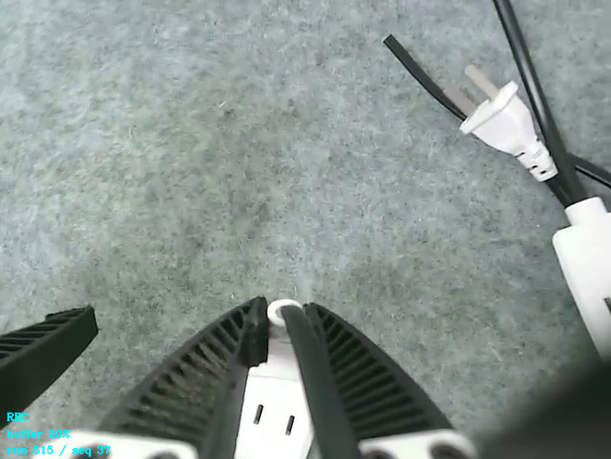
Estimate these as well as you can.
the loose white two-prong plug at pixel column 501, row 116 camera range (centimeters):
16.0
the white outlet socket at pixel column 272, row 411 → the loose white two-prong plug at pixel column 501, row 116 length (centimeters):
13.8
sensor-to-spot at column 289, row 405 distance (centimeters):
15.7
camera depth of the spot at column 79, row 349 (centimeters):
13.8
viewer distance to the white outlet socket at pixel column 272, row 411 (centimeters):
15.8
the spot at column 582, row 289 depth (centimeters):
14.7
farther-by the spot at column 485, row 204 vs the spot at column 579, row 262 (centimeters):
2.7
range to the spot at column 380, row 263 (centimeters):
17.8
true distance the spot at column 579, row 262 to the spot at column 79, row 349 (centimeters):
16.9
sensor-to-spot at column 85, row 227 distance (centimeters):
20.1
